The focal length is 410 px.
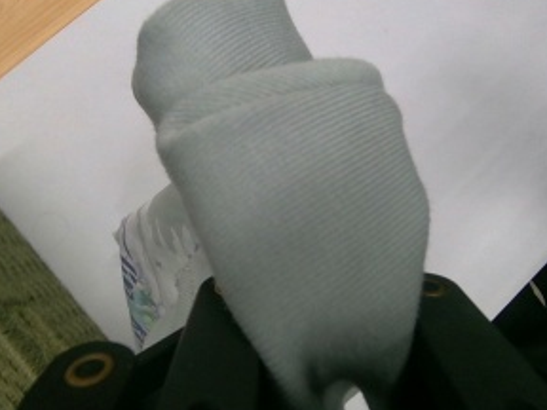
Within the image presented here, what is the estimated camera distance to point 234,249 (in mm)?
63

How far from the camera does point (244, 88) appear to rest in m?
0.062

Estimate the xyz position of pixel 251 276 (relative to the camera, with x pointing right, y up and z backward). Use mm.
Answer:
(-3, -11, -64)

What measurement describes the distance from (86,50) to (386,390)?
0.434m

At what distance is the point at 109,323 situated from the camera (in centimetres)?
37.5

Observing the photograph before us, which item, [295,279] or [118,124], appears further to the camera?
[118,124]

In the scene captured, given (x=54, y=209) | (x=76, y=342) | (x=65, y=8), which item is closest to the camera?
(x=76, y=342)

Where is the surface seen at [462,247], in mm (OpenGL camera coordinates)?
(182, -41, -402)

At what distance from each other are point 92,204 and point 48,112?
101 millimetres

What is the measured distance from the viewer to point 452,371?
57 millimetres

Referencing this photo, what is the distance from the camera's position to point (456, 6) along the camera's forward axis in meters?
0.433

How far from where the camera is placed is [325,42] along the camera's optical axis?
0.420 metres

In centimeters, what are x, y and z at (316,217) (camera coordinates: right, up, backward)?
(0.6, -0.2, -6.2)

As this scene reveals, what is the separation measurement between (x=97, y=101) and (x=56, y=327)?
0.214 metres

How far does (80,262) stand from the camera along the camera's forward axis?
1.247 feet

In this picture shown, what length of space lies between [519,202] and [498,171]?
0.036 m

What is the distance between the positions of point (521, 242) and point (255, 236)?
1.388 ft

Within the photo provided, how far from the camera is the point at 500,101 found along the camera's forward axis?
42.3 centimetres

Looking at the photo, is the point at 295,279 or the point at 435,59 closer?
the point at 295,279

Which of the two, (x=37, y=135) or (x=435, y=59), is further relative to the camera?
(x=435, y=59)

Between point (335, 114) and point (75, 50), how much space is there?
1.391 ft

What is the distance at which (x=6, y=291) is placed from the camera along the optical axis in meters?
0.297

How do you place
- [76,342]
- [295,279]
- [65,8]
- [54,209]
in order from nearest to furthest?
1. [295,279]
2. [76,342]
3. [54,209]
4. [65,8]
